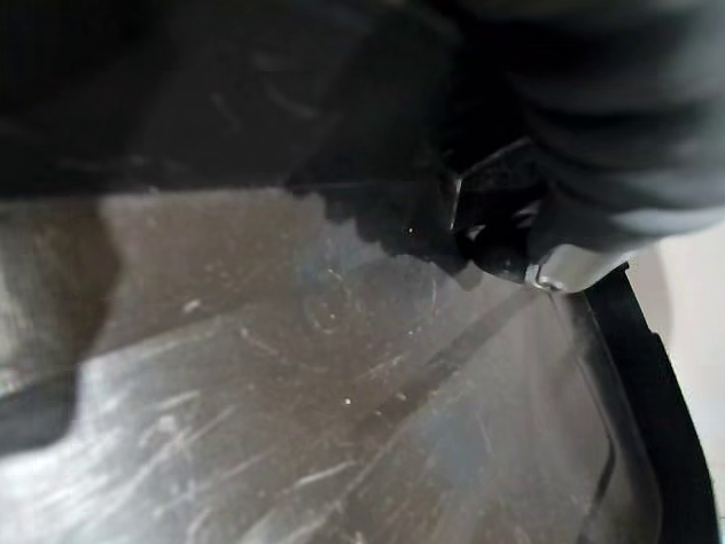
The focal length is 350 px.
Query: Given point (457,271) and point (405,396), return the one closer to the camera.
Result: Point (405,396)
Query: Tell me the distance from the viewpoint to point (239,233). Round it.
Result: 0.07 m
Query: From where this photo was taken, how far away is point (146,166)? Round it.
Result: 0.06 m
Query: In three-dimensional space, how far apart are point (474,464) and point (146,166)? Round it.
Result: 0.10 m
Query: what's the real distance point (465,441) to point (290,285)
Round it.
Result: 0.07 m
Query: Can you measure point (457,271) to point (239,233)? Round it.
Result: 0.07 m
